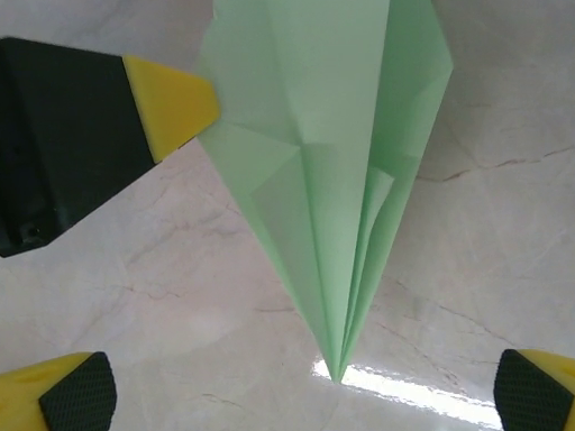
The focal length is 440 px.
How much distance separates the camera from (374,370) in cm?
22.1

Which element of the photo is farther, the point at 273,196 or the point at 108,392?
the point at 273,196

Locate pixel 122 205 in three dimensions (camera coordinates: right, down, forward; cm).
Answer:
(-12.4, -0.7, 33.5)

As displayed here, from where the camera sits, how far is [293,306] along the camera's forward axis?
24.8 centimetres

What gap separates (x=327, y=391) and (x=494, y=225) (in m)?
0.123

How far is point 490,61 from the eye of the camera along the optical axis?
18.4 cm

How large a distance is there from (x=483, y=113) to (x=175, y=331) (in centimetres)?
23.5

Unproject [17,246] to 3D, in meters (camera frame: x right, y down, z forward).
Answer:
(-0.085, 0.010, 0.140)

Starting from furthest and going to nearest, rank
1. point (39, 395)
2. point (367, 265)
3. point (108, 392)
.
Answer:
point (367, 265)
point (108, 392)
point (39, 395)

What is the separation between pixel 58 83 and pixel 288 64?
0.256ft

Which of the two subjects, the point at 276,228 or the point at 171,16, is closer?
the point at 276,228

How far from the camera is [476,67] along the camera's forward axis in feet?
0.614

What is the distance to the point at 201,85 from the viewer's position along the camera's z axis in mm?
162

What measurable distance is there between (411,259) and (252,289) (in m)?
0.100

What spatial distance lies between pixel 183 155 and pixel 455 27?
0.598 ft

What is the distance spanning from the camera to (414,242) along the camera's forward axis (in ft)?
0.676

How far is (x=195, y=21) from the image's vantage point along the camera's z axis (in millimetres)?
284

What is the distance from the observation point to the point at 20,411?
0.067 metres

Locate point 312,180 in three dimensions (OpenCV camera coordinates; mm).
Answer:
(9, -13, 163)

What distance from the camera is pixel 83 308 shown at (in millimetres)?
371

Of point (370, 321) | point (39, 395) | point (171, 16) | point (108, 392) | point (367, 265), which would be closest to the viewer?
point (39, 395)

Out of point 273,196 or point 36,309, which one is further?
point 36,309

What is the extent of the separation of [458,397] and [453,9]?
0.570 feet
